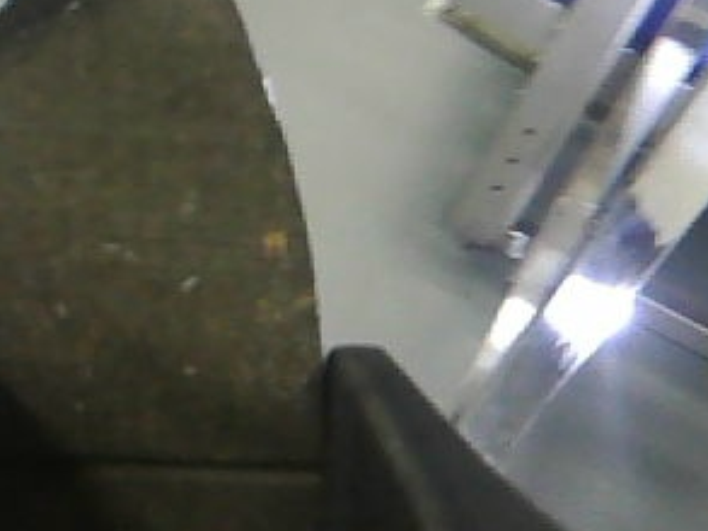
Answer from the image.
Report the depth difference of point (325,223) with respect to point (223,203).
approx. 1.3 metres

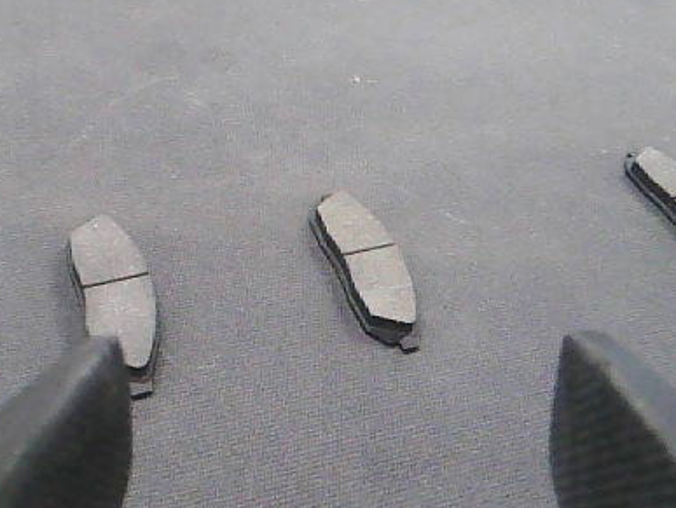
Report the depth difference of point (186,102) with respect to point (357,320).
approx. 0.1 metres

